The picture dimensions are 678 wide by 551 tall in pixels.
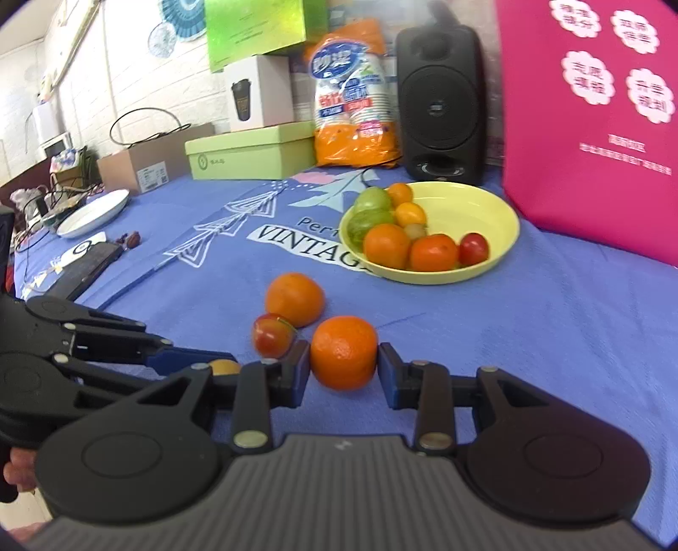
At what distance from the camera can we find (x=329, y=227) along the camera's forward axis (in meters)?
0.36

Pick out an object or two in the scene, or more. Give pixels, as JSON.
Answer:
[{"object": "white plate", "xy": [93, 212]}]

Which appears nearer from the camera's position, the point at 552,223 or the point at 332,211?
the point at 552,223

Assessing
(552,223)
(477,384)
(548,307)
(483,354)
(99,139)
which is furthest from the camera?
(99,139)

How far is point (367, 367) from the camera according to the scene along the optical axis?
0.418ft

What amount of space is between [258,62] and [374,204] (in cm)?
39.6

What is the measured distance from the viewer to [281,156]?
1.627ft

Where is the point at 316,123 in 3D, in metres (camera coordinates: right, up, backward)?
(-0.043, 0.259, -0.510)

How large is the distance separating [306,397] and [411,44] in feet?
1.43

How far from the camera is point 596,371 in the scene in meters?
0.15

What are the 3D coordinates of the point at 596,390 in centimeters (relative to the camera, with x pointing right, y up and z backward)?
(16.3, -7.6, -14.1)

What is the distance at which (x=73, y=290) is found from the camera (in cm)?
29.9

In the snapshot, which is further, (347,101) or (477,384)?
(347,101)

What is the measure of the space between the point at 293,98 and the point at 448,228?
0.48m

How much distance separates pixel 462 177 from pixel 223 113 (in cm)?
63.6

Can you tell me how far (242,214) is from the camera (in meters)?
0.42

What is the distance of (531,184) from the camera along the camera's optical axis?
27.6 cm

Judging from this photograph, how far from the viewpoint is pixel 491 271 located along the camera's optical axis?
25.5 cm
